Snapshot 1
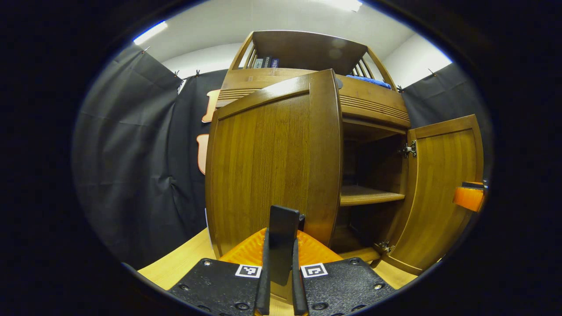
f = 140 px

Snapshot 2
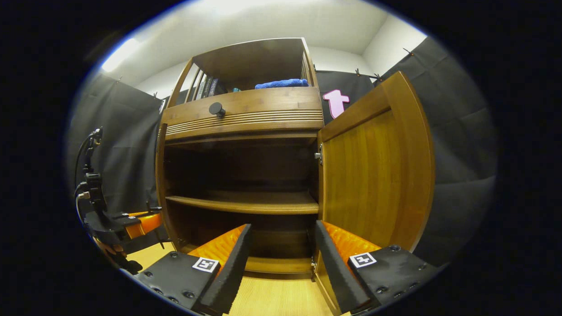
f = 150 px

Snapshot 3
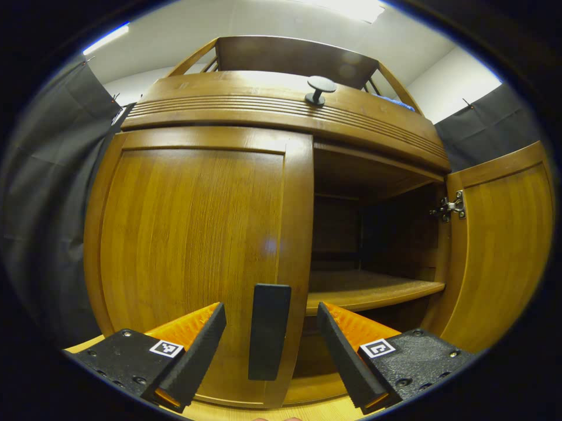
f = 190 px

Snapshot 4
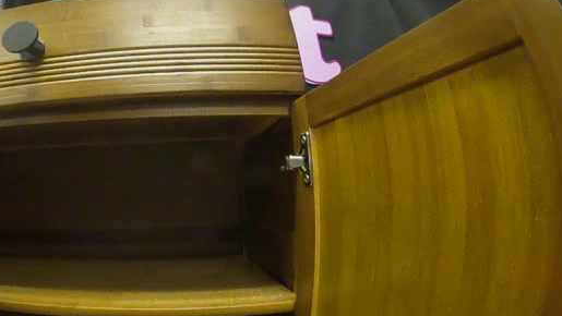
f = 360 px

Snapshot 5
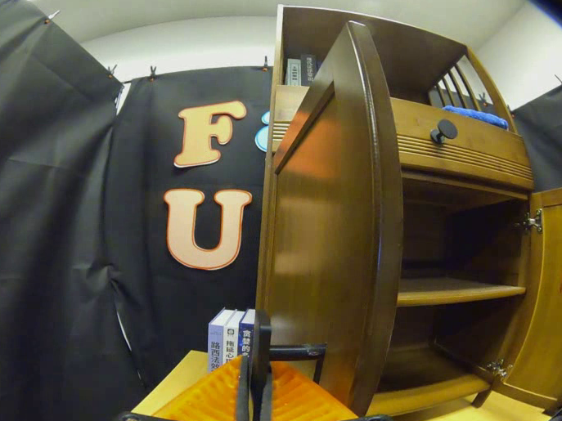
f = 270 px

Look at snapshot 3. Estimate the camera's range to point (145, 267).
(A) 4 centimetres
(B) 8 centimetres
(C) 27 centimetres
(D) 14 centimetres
D
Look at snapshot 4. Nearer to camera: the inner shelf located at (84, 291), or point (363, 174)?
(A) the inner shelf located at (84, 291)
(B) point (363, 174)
B
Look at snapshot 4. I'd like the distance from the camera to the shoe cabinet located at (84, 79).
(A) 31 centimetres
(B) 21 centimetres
A
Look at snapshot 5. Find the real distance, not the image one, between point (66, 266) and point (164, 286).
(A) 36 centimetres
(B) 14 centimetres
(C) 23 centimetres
A
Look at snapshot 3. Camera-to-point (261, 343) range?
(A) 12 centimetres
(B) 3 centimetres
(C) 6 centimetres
A
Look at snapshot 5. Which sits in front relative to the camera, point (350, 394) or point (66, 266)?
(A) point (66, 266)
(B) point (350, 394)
B
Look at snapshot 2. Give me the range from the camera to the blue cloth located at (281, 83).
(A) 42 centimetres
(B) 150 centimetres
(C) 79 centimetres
A
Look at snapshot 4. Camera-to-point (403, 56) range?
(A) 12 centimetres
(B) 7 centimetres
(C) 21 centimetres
C
